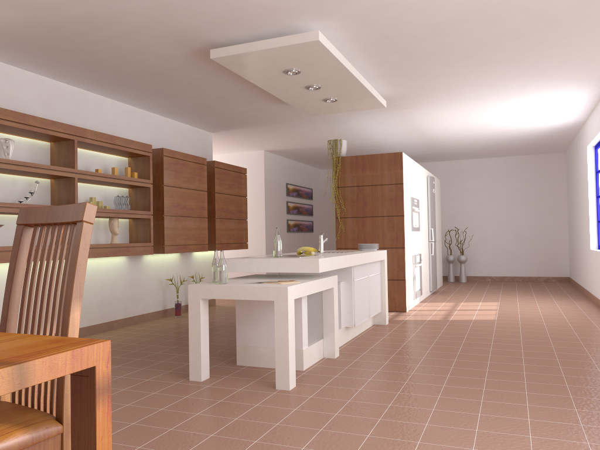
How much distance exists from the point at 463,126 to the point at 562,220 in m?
4.01

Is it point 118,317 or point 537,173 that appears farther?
point 537,173

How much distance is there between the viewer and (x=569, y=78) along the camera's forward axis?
5.23m

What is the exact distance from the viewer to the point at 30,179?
459 centimetres

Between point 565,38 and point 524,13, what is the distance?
0.72m

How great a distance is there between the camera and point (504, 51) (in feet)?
14.5

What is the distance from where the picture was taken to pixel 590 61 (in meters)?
4.72

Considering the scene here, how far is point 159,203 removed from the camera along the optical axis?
5.89m

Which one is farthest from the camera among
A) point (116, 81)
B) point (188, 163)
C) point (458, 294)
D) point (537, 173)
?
point (537, 173)

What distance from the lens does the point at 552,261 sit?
1008 cm

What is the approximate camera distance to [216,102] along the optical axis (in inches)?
232

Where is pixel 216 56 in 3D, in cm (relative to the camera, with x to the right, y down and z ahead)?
(-65, -131, 403)

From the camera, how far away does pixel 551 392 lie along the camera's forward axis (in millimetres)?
3096

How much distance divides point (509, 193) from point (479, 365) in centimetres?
744

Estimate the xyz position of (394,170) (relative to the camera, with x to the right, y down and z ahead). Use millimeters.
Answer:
(1182, -681, 6531)

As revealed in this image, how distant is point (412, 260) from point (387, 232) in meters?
0.68

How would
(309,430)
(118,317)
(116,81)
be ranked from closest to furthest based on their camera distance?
(309,430) < (116,81) < (118,317)

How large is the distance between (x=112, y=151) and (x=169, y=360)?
237 centimetres

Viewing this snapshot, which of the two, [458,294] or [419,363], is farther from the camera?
[458,294]

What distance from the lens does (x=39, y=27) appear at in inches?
147

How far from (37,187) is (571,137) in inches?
308

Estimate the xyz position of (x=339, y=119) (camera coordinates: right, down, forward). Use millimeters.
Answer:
(519, -1389, 6825)
